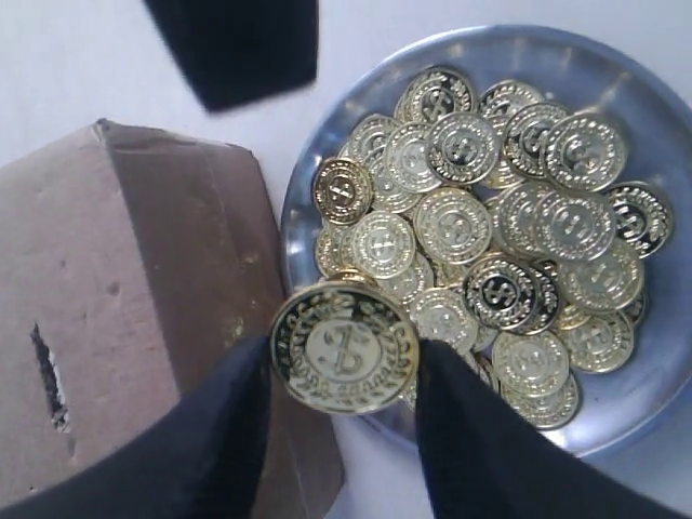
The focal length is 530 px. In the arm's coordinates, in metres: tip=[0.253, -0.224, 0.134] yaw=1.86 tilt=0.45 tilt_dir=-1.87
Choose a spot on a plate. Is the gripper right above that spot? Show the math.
Plate: pixel (585, 75)
Where the gripper would land: (351, 377)
Error right in the image ≈ 0.049 m
Error up in the image ≈ 0.088 m
Image right, in the arm's axes = (cos(yaw), sin(yaw)) = (cos(1.86), sin(1.86)) = (-0.285, 0.958)
Image up, in the arm's axes = (-sin(yaw), cos(yaw)) = (-0.958, -0.285)
Move = error right × image right + error up × image up = 0.049 × (-0.285, 0.958) + 0.088 × (-0.958, -0.285) = (-0.098, 0.022) m
Goal = tip + move = (0.253, -0.224) + (-0.098, 0.022) = (0.155, -0.202) m
Length of the move = √((-0.098)² + 0.022²) = 0.100 m
Lined up (within 0.02 m)? 0.100 ≥ 0.02, so no
